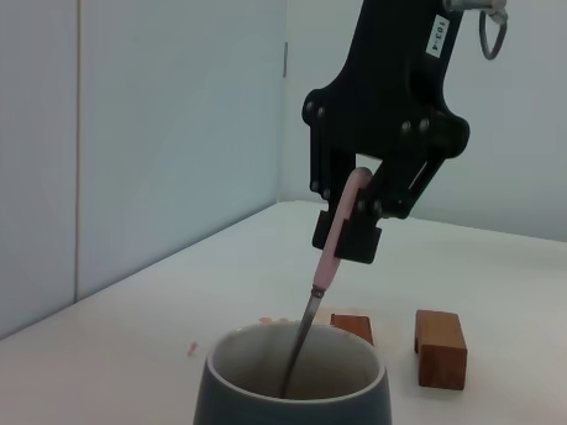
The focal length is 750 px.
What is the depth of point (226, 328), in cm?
58.3
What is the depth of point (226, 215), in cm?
86.9
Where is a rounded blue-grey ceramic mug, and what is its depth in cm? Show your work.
Pixel: (292, 403)
Edge pixels: (200, 382), (388, 382)
Apparent size = 388 − 200 = 188 px
Physical size ≈ 7.9 cm
Depth = focal length × physical size / apparent size = 750 × 7.9 / 188 = 31.5 cm
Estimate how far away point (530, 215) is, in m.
0.916
